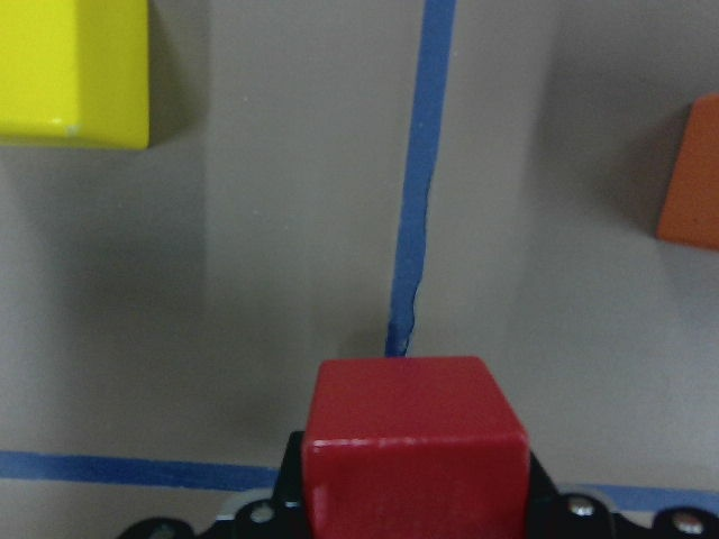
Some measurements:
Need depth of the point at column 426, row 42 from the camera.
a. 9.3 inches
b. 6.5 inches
b
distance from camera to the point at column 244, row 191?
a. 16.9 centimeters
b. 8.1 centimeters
a
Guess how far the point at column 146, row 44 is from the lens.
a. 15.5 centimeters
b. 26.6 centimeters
a
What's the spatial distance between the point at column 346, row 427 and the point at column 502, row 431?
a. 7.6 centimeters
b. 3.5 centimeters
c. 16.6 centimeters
b
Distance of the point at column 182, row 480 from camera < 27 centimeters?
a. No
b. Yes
b
